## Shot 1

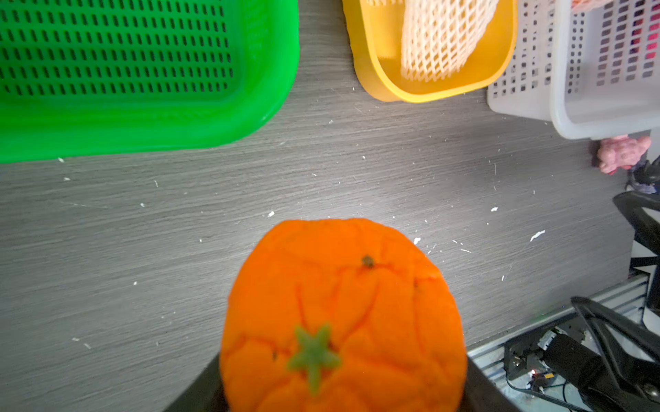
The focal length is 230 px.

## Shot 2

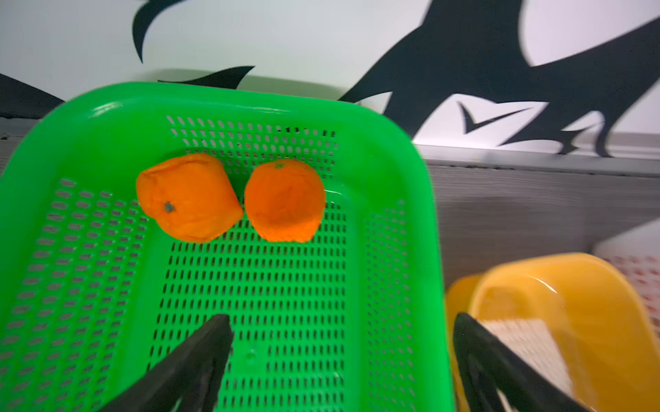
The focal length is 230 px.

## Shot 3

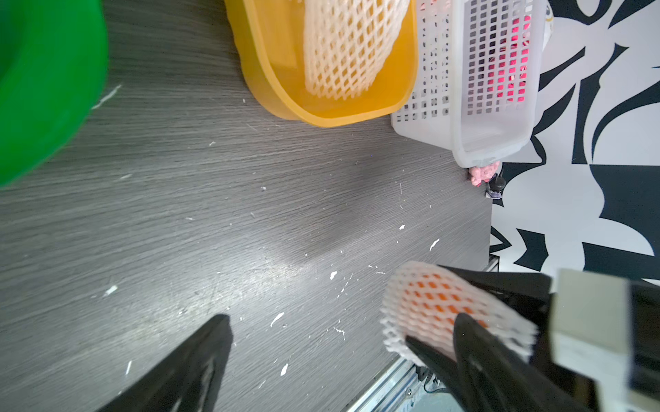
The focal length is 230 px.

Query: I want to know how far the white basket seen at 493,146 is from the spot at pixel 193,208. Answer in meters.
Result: 0.327 meters.
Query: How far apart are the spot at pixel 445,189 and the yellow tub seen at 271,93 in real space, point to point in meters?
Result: 0.372 meters.
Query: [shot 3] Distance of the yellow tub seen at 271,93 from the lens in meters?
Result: 0.146 meters.
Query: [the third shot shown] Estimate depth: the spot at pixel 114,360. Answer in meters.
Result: 0.157 meters.
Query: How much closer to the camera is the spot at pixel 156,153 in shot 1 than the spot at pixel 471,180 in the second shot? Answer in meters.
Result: 0.081 meters.
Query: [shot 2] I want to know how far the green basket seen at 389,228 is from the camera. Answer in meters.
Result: 0.187 meters.
